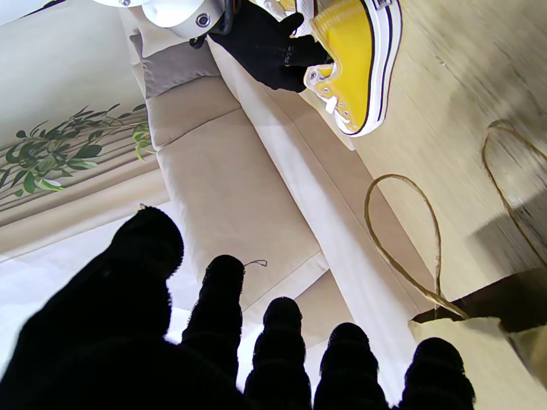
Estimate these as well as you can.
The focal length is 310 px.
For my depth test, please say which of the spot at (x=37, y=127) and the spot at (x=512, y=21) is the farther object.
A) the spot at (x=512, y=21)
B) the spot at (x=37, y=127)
B
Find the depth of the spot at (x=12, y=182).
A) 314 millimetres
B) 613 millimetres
B
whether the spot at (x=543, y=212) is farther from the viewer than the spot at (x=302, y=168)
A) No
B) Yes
A
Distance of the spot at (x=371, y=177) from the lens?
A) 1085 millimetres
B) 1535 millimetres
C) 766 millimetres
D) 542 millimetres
D
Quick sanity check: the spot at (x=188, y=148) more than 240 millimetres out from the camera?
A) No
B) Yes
B
